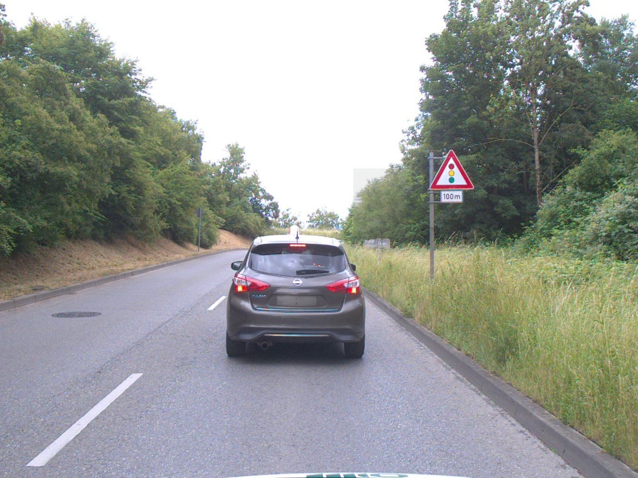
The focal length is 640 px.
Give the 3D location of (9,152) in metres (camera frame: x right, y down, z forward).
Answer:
(-7.35, -1.96, 15.35)

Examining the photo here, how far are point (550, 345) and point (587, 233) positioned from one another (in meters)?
13.9

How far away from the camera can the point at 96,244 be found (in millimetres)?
26880

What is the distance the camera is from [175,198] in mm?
35283

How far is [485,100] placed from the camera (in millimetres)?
31581

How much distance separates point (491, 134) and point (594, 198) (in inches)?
542

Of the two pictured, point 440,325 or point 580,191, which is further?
point 580,191

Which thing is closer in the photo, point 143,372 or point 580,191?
point 143,372

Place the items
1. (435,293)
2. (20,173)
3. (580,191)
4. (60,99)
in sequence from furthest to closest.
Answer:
(580,191)
(60,99)
(20,173)
(435,293)

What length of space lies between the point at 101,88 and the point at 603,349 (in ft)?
80.8

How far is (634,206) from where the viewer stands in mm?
17209

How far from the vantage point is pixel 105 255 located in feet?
84.6

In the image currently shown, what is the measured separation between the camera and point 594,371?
16.7 ft

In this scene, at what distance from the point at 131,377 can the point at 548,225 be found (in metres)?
19.6

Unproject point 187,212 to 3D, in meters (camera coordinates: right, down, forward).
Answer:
(-7.36, -1.44, 36.12)

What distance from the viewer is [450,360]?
8.16m

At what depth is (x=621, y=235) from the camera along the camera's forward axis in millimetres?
16758

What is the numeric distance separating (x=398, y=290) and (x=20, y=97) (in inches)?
439

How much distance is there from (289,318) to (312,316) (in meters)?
0.27

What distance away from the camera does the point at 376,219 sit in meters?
24.2

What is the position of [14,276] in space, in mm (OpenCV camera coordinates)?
(-7835, 922, 16639)

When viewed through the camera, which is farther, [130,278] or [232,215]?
[232,215]

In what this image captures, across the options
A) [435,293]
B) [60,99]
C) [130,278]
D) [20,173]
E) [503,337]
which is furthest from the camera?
[130,278]
